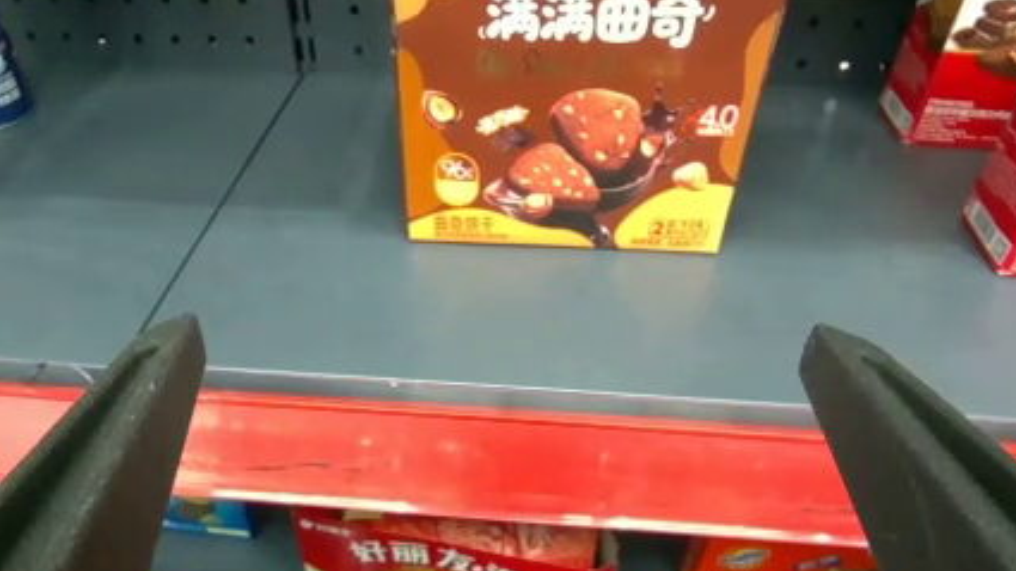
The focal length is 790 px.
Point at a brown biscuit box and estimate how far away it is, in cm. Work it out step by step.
Location: (586, 44)
Edge pixels: (400, 95), (756, 95)
Apparent size = 756 - 400 = 356 px
Real size ≈ 13.2 cm
Distance from the camera = focal length × real size / apparent size = 790 × 13.2 / 356 = 29.3 cm
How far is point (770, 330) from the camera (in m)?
0.300
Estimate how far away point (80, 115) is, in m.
0.441
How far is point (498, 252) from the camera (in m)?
0.340
